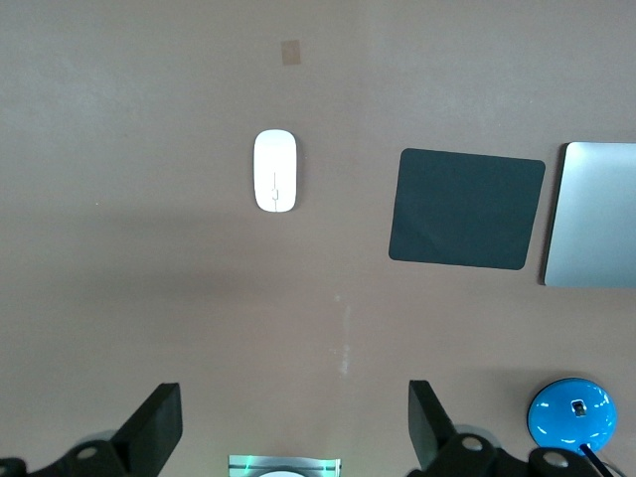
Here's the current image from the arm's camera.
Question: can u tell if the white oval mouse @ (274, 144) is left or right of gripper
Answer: left

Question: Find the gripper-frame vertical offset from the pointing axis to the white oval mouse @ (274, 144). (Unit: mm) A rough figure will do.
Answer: up by 163

